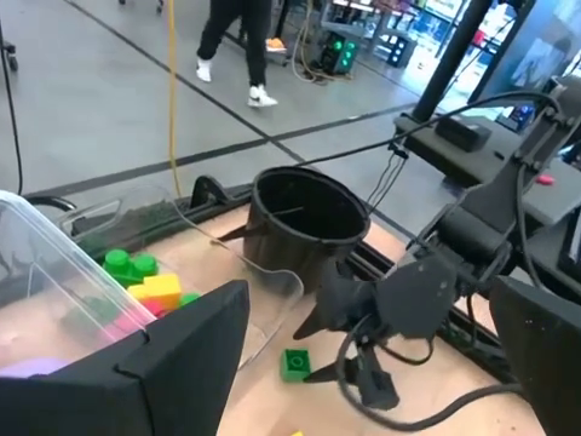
Estimate how far from the lens the spot at (95, 159) is.
[A] 6.9ft
[B] 29.2ft
[C] 14.2ft
[D] 60.2ft
A
Depth to the spot at (305, 212), please.
[A] 2.1ft
[B] 4.2ft
A
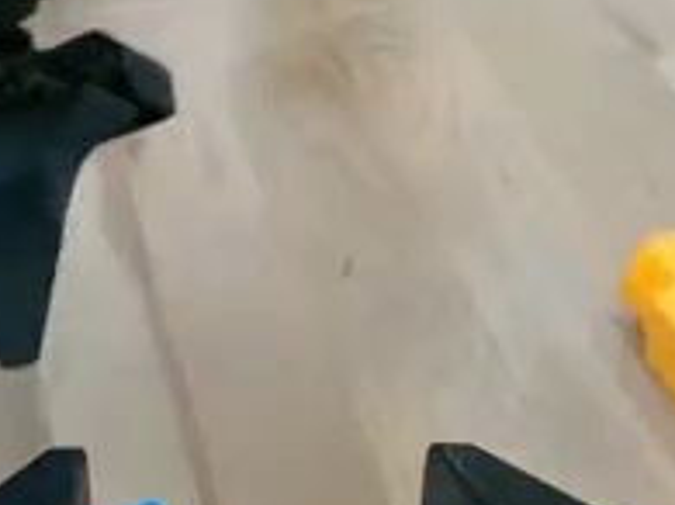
Estimate how far from the lens the spot at (299, 319) is.
[A] 4.9ft
[B] 2.4ft
[C] 1.2ft
[D] 0.6ft
C
Depth to the spot at (572, 454), please.
[A] 0.3ft
[B] 0.6ft
[C] 1.1ft
C
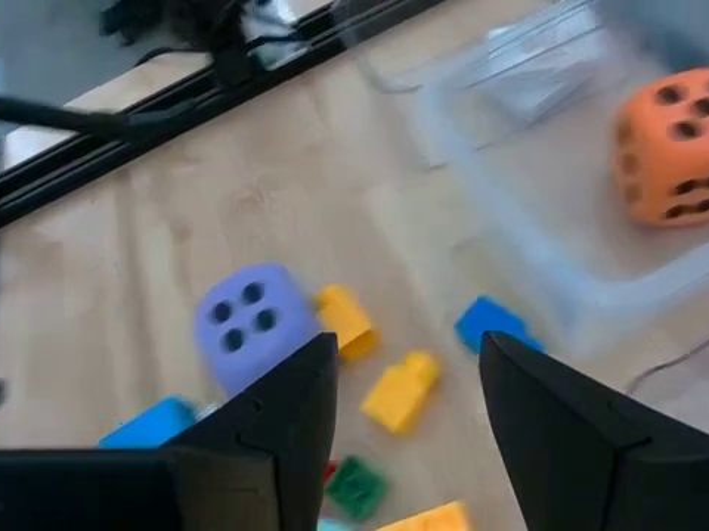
Estimate how far from the lens the spot at (198, 103) is.
[A] 5.2ft
[B] 1.9ft
[C] 1.1ft
[D] 3.1ft
B
Depth to the spot at (504, 500), please.
[A] 2.1ft
[B] 1.0ft
B
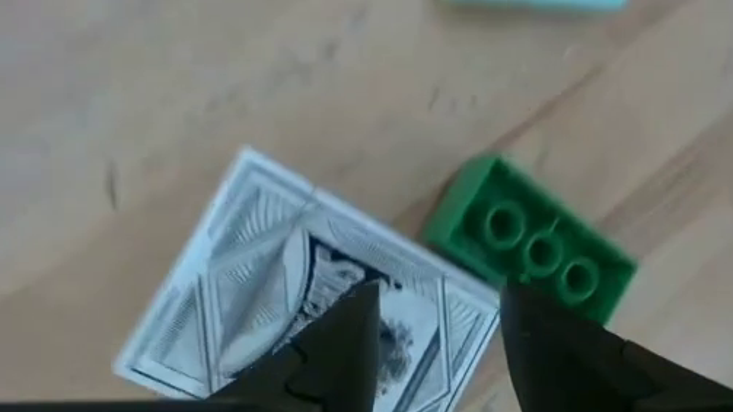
Estimate how far from the lens the spot at (330, 255) is.
[A] 0.4ft
[B] 0.9ft
[C] 0.2ft
A
Depth to the spot at (196, 328), please.
[A] 0.3ft
[B] 0.9ft
[C] 0.4ft
[D] 0.6ft
C
